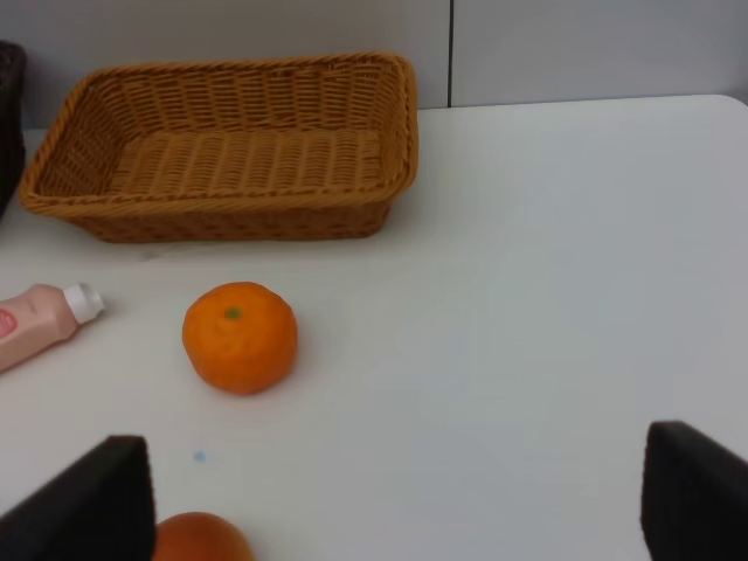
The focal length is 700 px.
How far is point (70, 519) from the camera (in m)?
0.093
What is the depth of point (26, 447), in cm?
44.3
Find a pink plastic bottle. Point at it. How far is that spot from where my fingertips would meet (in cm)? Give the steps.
Where the fingertips would meet: pixel (400, 466), depth ≈ 12.0 cm
Pink plastic bottle: pixel (30, 329), depth ≈ 47.0 cm
Forward = object depth - fingertip depth = 47.0 - 12.0 = 35.0 cm
Right of the fingertips ≈ -23.1 cm
Down from the fingertips ≈ -0.2 cm
Total distance = √(forward² + right² + down²) = √(35.0² + (-23.1)² + (-0.2)²) = 41.9 cm
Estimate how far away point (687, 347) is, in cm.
46.6
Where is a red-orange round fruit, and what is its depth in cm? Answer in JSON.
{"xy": [198, 537], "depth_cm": 33.8}
